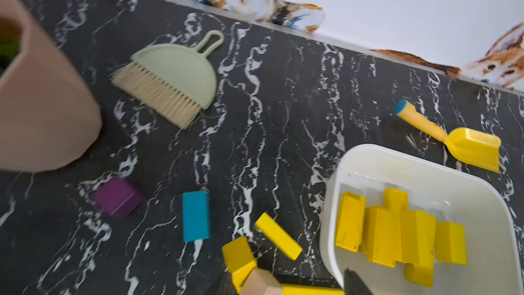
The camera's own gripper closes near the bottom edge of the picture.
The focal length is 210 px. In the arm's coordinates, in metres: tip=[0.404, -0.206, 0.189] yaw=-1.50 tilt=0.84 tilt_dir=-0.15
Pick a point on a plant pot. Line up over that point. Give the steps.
Plant pot: at (48, 120)
Spot straight below the gripper: (255, 258)
Gap right in the picture ≈ -0.193 m
Gap up in the picture ≈ 0.112 m
Picture right, in the arm's axes = (cos(yaw), sin(yaw)) = (cos(-1.50), sin(-1.50)) = (0.071, -0.997)
Picture up, in the arm's axes = (-sin(yaw), cos(yaw)) = (0.997, 0.071)
Move = gap right · picture right + gap up · picture up = -0.193 · (0.071, -0.997) + 0.112 · (0.997, 0.071) = (0.098, 0.200) m
Goal = tip + move = (0.404, -0.206) + (0.098, 0.200) = (0.502, -0.006) m
Distance to move = √(0.098² + 0.200²) = 0.223 m
Lined up to begin with (within 0.02 m)? 0.223 ≥ 0.02, so no
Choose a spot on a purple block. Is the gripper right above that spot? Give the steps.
Purple block: at (117, 197)
Spot straight below the gripper: (255, 258)
Gap right in the picture ≈ -0.147 m
Gap up in the picture ≈ 0.059 m
Picture right, in the arm's axes = (cos(yaw), sin(yaw)) = (cos(-1.50), sin(-1.50)) = (0.071, -0.997)
Picture up, in the arm's axes = (-sin(yaw), cos(yaw)) = (0.997, 0.071)
Move = gap right · picture right + gap up · picture up = -0.147 · (0.071, -0.997) + 0.059 · (0.997, 0.071) = (0.048, 0.151) m
Goal = tip + move = (0.404, -0.206) + (0.048, 0.151) = (0.452, -0.055) m
Distance to move = √(0.048² + 0.151²) = 0.158 m
Lined up (within 0.02 m)? 0.158 ≥ 0.02, so no
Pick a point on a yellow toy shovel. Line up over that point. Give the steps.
Yellow toy shovel: at (472, 145)
Spot straight below the gripper: (255, 258)
Gap right in the picture ≈ 0.356 m
Gap up in the picture ≈ 0.161 m
Picture right, in the arm's axes = (cos(yaw), sin(yaw)) = (cos(-1.50), sin(-1.50)) = (0.071, -0.997)
Picture up, in the arm's axes = (-sin(yaw), cos(yaw)) = (0.997, 0.071)
Move = gap right · picture right + gap up · picture up = 0.356 · (0.071, -0.997) + 0.161 · (0.997, 0.071) = (0.186, -0.344) m
Goal = tip + move = (0.404, -0.206) + (0.186, -0.344) = (0.590, -0.550) m
Distance to move = √(0.186² + (-0.344)²) = 0.391 m
Lined up to begin with (within 0.02 m)? 0.391 ≥ 0.02, so no
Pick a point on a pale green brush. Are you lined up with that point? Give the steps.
Pale green brush: at (169, 77)
Spot straight below the gripper: (255, 258)
Gap right in the picture ≈ -0.129 m
Gap up in the picture ≈ 0.219 m
Picture right, in the arm's axes = (cos(yaw), sin(yaw)) = (cos(-1.50), sin(-1.50)) = (0.071, -0.997)
Picture up, in the arm's axes = (-sin(yaw), cos(yaw)) = (0.997, 0.071)
Move = gap right · picture right + gap up · picture up = -0.129 · (0.071, -0.997) + 0.219 · (0.997, 0.071) = (0.209, 0.144) m
Goal = tip + move = (0.404, -0.206) + (0.209, 0.144) = (0.613, -0.062) m
Distance to move = √(0.209² + 0.144²) = 0.254 m
Lined up (within 0.02 m)? 0.254 ≥ 0.02, so no
